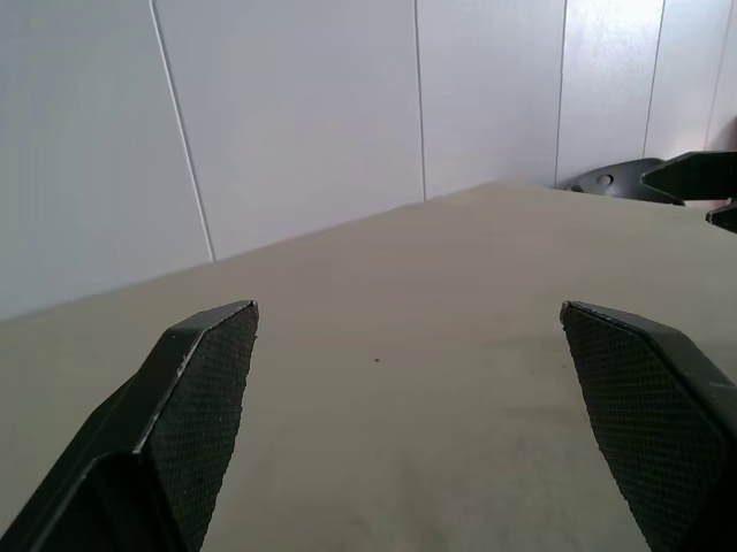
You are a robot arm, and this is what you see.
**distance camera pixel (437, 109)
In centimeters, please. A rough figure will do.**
about 84 cm

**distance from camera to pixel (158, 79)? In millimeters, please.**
about 589 mm

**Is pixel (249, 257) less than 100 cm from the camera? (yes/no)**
yes

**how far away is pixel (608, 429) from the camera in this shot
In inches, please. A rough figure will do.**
about 3 in

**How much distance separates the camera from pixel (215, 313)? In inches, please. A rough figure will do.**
about 4 in

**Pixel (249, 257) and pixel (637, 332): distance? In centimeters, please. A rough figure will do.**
about 58 cm

